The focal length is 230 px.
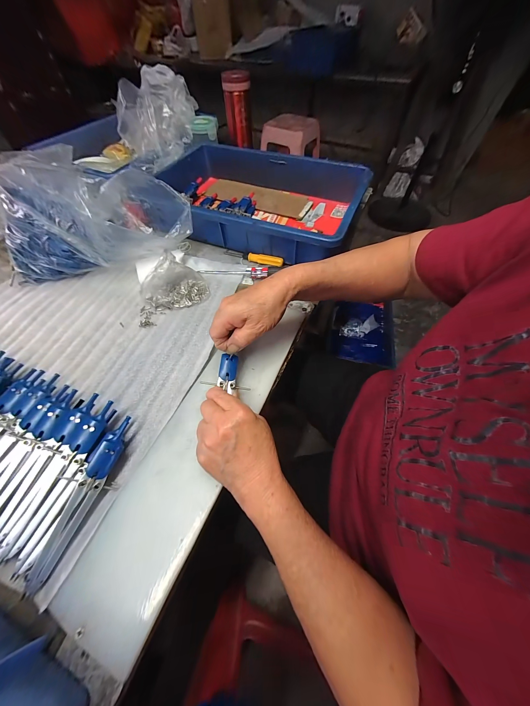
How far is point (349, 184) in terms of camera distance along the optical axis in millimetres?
532

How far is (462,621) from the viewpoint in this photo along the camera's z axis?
0.126 metres

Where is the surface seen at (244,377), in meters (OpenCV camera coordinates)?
(-0.028, 0.033, 0.301)

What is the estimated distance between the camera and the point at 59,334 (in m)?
0.352

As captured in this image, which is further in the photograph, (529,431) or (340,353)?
(340,353)

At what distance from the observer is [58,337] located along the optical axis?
0.349 meters

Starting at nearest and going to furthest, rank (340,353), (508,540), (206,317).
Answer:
(508,540) → (206,317) → (340,353)

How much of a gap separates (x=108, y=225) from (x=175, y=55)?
2613 millimetres

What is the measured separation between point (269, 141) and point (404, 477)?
1990 millimetres

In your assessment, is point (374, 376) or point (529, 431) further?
point (374, 376)

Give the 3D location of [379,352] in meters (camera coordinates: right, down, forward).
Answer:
(0.554, -0.003, 1.105)

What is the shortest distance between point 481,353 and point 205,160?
692 mm

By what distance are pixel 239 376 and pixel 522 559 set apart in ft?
0.846

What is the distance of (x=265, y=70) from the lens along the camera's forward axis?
1.637 meters

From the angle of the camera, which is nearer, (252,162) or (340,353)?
(252,162)

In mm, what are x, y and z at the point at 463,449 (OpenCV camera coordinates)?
(139, 68, 159)

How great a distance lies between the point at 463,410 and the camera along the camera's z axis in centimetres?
16.9

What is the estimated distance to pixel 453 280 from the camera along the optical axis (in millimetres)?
223

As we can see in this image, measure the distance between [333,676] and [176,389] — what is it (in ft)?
0.916

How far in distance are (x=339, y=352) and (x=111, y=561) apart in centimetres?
102.3

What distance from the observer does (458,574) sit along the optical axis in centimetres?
13.5

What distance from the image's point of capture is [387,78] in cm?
142.4

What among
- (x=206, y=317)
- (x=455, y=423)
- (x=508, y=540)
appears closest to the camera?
(x=508, y=540)
